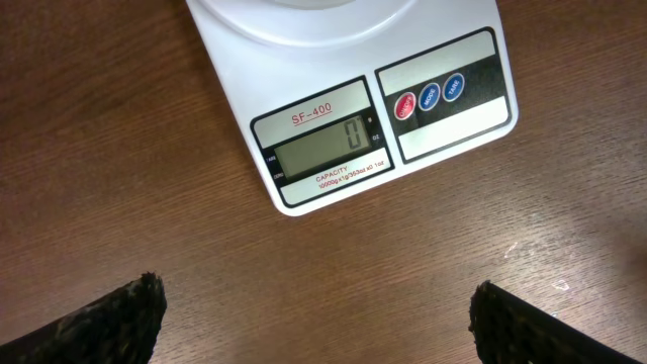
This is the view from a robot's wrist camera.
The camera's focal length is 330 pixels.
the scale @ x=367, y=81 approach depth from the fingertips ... 114 mm.
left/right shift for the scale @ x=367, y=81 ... Right: 24 mm.
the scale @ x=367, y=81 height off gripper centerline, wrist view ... Up: 43 mm.
